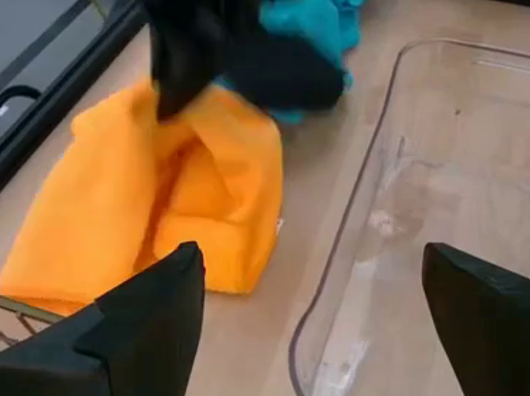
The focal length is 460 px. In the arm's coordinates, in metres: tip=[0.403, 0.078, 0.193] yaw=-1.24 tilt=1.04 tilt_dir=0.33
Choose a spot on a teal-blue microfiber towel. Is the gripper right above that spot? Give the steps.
Teal-blue microfiber towel: at (311, 12)
Spot straight below the gripper: below the picture
Offset right in the picture ~ 0.024 m
Offset up in the picture ~ 0.326 m
Picture right, in the arm's axes = (cos(yaw), sin(yaw)) = (cos(-1.24), sin(-1.24)) = (0.325, -0.946)
Picture up, in the arm's axes = (-sin(yaw), cos(yaw)) = (0.946, 0.325)
Move = offset right * picture right + offset up * picture up = 0.024 * (0.325, -0.946) + 0.326 * (0.946, 0.325) = (0.316, 0.083) m
Goal = tip + move = (0.403, 0.078) + (0.316, 0.083) = (0.719, 0.161) m
Length of the move = sqrt(0.316**2 + 0.083**2) = 0.327 m
Lined up (within 0.02 m)? 0.327 >= 0.02, so no
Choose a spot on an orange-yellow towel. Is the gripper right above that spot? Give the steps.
Orange-yellow towel: at (157, 185)
Spot straight below the gripper: below the picture
Offset right in the picture ~ -0.095 m
Offset up in the picture ~ 0.162 m
Picture right, in the arm's axes = (cos(yaw), sin(yaw)) = (cos(-1.24), sin(-1.24)) = (0.325, -0.946)
Picture up, in the arm's axes = (-sin(yaw), cos(yaw)) = (0.946, 0.325)
Move = offset right * picture right + offset up * picture up = -0.095 * (0.325, -0.946) + 0.162 * (0.946, 0.325) = (0.122, 0.143) m
Goal = tip + move = (0.403, 0.078) + (0.122, 0.143) = (0.525, 0.221) m
Length of the move = sqrt(0.122**2 + 0.143**2) = 0.188 m
Lined up (within 0.02 m)? 0.188 >= 0.02, so no
